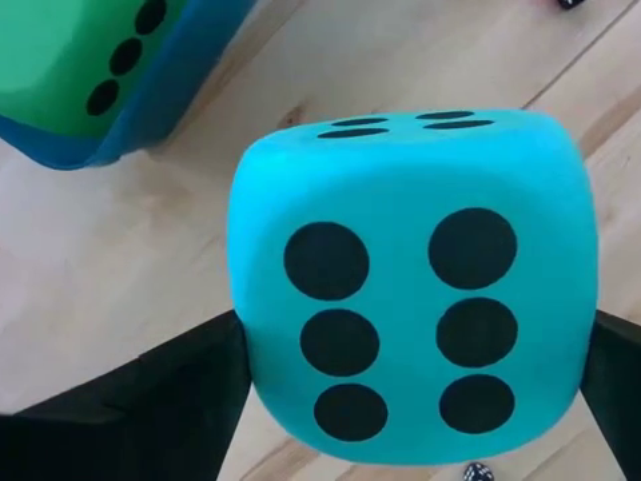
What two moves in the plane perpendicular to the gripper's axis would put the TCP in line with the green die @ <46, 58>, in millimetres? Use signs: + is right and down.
(-124, -65)
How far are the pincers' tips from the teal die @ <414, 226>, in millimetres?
35
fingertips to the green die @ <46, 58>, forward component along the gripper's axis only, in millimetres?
63
